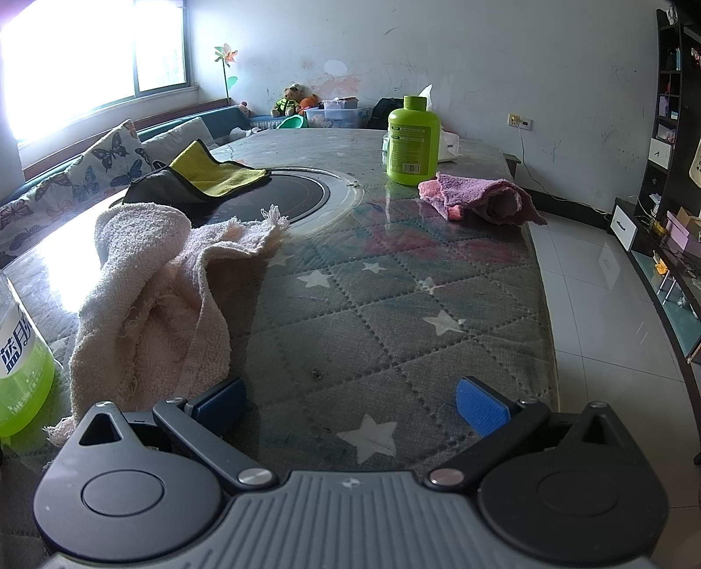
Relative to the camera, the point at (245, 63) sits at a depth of 2196 mm.
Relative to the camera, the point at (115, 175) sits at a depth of 1401 mm.
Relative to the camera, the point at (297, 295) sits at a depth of 220 mm.
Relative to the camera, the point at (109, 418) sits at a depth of 69 mm.
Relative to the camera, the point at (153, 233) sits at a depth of 171 mm.
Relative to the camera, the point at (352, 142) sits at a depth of 659 mm.
